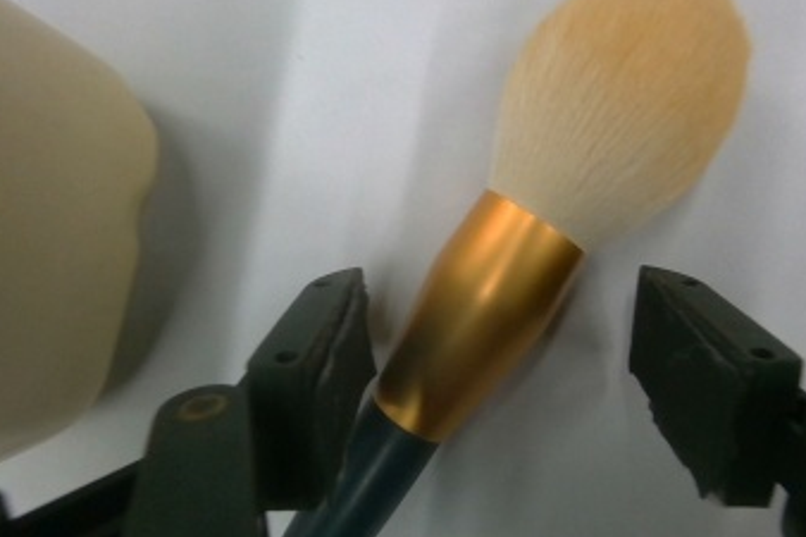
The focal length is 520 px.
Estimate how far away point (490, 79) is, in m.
0.117
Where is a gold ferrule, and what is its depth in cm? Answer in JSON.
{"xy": [504, 266], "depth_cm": 9.1}
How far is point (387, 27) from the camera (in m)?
0.118
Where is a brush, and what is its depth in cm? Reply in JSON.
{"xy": [623, 87], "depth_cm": 8.1}
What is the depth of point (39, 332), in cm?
8.6
